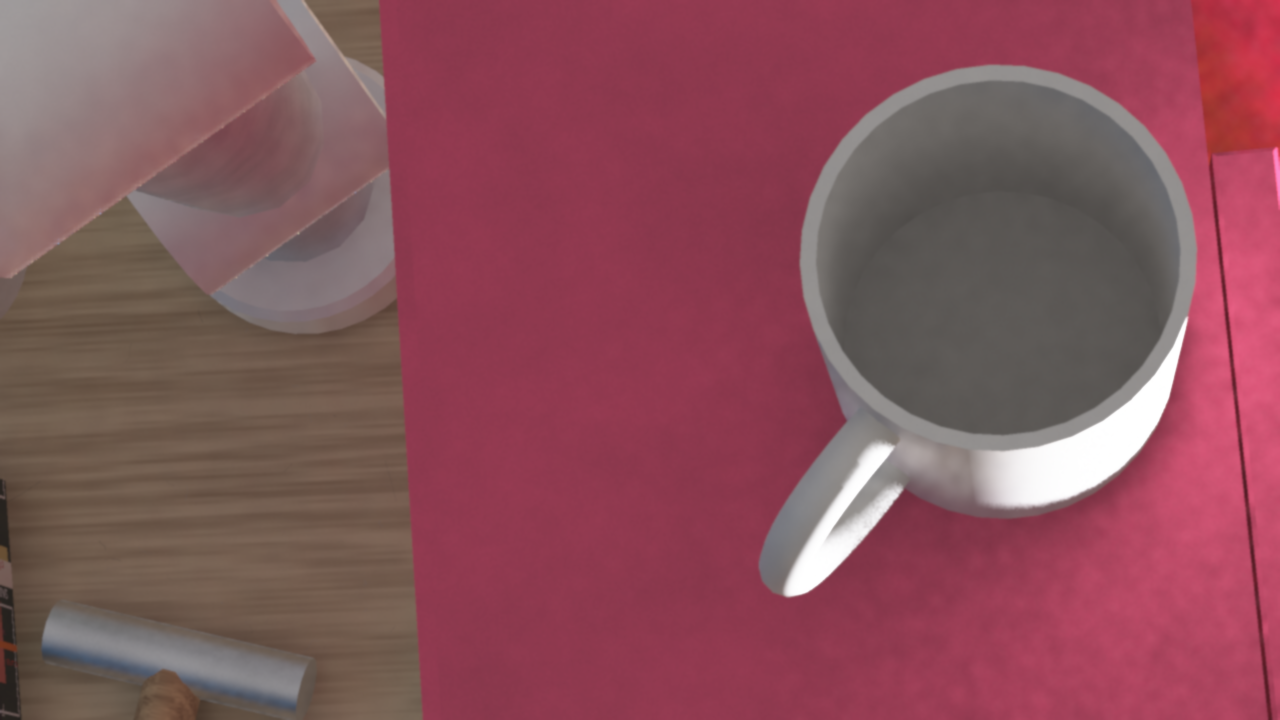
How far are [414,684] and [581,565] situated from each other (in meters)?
0.667

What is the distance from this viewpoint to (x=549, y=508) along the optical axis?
72.3 centimetres

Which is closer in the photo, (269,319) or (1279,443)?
(1279,443)

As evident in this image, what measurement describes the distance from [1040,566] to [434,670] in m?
0.132

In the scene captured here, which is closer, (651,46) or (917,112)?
(917,112)

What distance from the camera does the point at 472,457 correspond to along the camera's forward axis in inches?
28.62

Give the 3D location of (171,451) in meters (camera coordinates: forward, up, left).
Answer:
(1.405, -0.039, 0.197)

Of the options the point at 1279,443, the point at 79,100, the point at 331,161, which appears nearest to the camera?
the point at 1279,443

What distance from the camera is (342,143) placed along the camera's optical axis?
1266 mm

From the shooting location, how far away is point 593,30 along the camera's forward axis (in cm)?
74.1

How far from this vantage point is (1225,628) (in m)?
0.702

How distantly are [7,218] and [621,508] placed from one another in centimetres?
18.9

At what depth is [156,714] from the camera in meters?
1.360

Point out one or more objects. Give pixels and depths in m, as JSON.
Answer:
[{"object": "mug", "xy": [985, 306], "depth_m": 0.715}]

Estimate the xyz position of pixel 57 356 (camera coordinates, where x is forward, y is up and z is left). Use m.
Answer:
(1.418, 0.001, 0.248)

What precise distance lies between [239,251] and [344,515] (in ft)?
0.520

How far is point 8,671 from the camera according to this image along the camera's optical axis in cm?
138.1

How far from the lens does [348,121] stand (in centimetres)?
126.2
